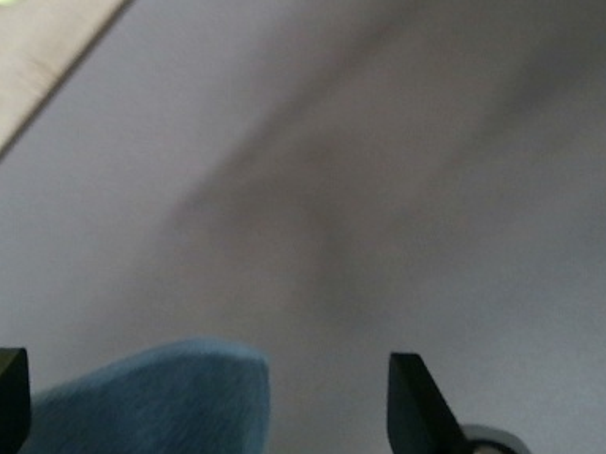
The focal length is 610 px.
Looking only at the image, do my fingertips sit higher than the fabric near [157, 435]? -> Yes
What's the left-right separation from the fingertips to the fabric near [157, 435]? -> Left: 1.6 centimetres
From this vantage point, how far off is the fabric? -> Around 17.2 centimetres
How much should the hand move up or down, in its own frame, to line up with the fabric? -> Down: 2.4 centimetres
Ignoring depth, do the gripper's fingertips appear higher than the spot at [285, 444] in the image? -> Yes
